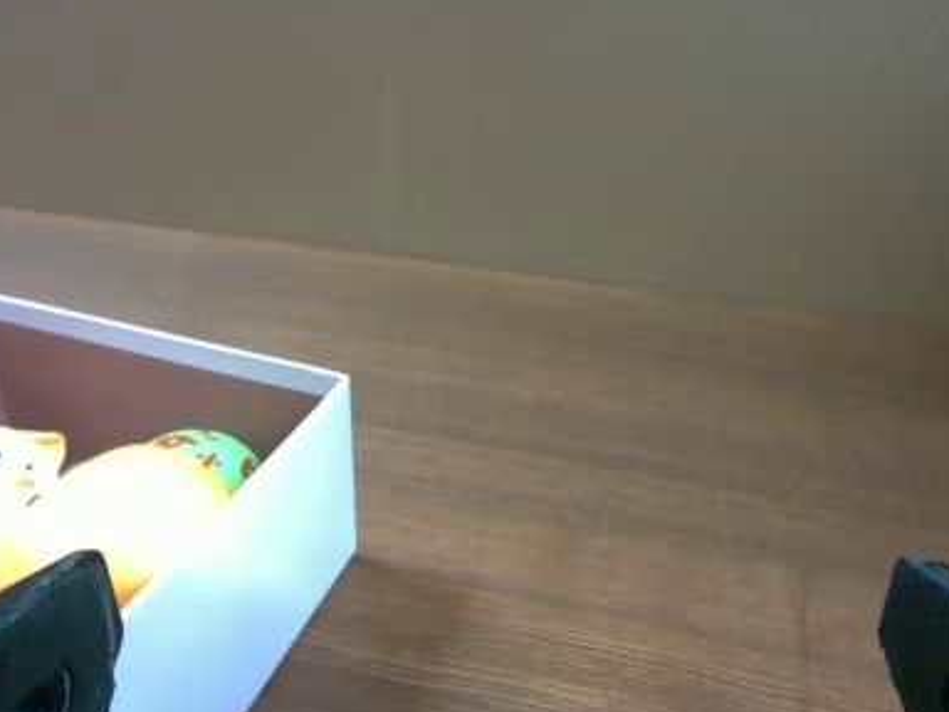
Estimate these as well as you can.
The lateral move that lines the hand up with the green ball is thirteen centimetres to the left.
Relative to the camera, the green ball sits at a depth of thirty-two centimetres.
